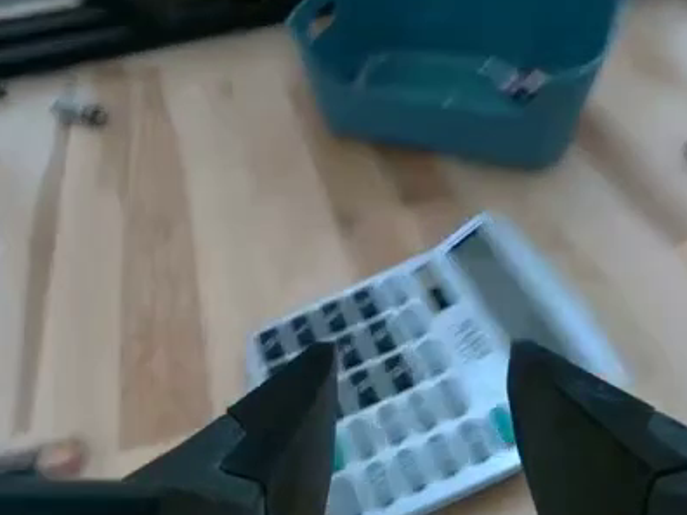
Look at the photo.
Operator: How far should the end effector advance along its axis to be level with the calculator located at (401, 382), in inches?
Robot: 4.7 inches.
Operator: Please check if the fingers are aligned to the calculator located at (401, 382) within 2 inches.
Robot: No.
